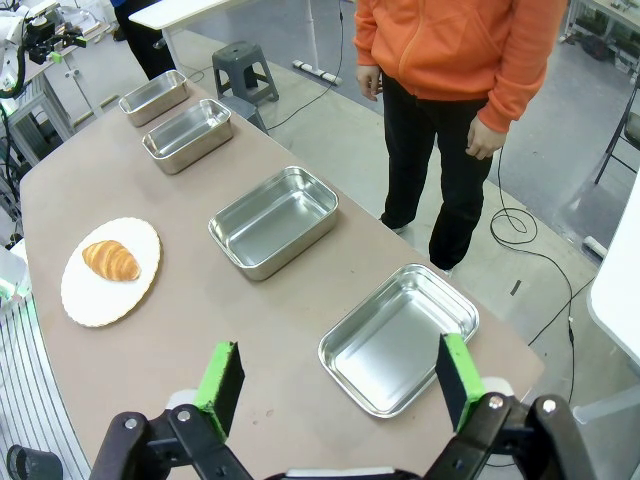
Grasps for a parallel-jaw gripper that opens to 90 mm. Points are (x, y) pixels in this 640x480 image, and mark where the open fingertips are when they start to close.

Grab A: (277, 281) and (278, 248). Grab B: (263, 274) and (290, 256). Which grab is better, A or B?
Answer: A

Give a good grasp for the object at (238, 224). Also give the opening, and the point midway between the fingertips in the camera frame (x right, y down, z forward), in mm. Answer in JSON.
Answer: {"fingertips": [[228, 273], [247, 259]], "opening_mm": 36, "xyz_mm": [-123, 28, 524]}

